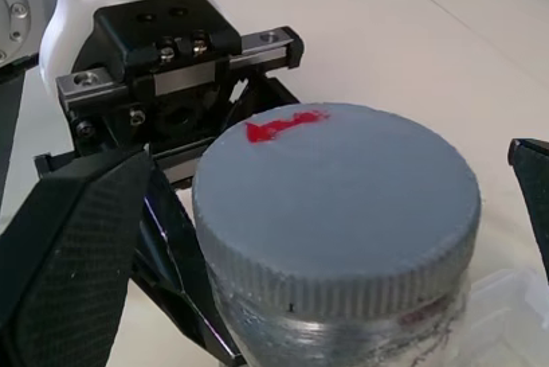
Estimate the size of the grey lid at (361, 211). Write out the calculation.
Actual span ≈ 4.5 cm
Endpoints: (195, 211), (479, 211)
Span in the image = 479 − 195 = 284 px
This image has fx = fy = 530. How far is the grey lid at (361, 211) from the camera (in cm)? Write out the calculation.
Distance = focal length × actual span ÷ span in the image = 530 × 4.5 ÷ 284 = 8.4 cm
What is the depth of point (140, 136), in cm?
15.5
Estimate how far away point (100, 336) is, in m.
0.07
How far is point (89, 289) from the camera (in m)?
0.07
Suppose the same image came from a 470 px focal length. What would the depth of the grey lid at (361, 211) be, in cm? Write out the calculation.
Distance = focal length × actual span ÷ span in the image = 470 × 4.5 ÷ 284 = 7.4 cm
